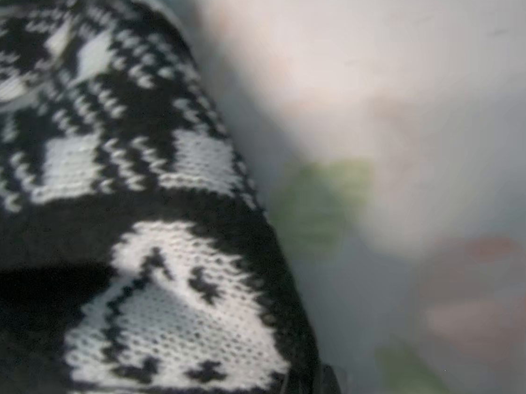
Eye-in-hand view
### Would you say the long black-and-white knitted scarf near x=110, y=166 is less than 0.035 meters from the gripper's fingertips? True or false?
false

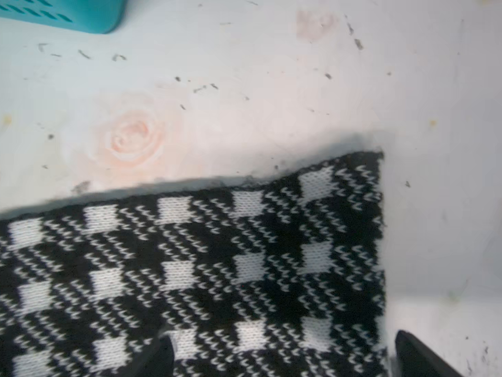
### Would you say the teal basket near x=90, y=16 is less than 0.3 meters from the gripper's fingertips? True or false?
true

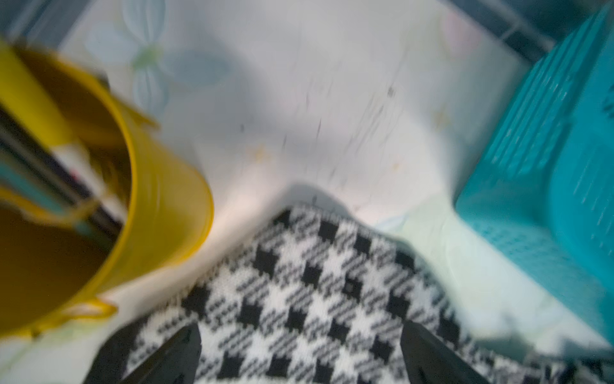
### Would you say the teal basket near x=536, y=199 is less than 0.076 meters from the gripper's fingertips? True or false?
false

